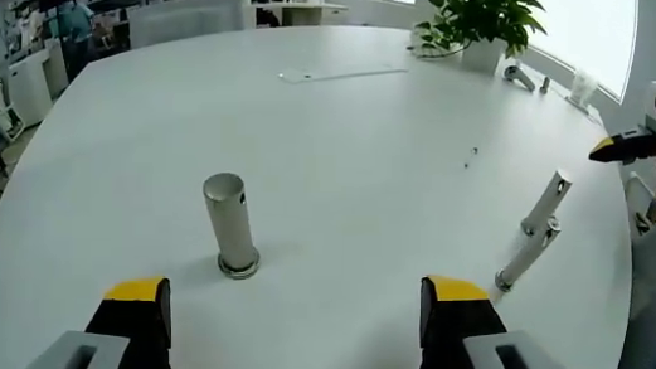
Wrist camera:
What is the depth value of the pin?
12 cm
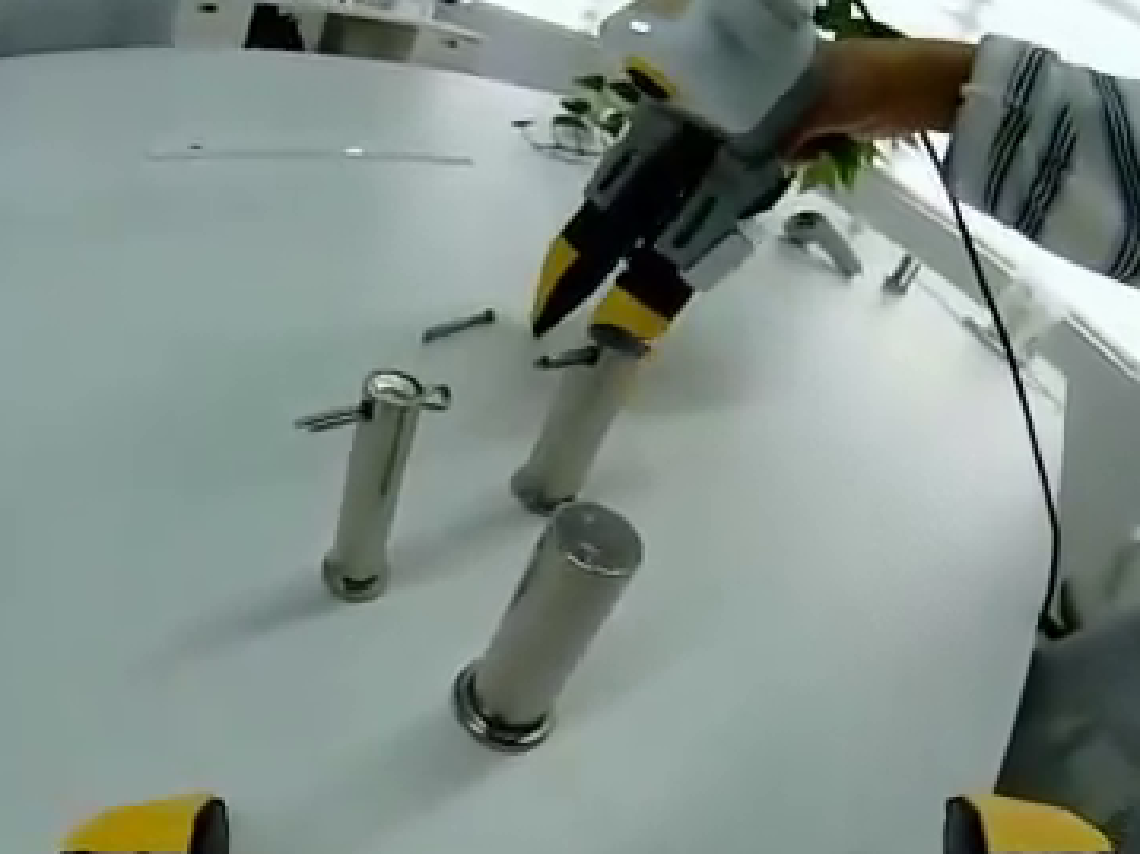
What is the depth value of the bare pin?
14 cm
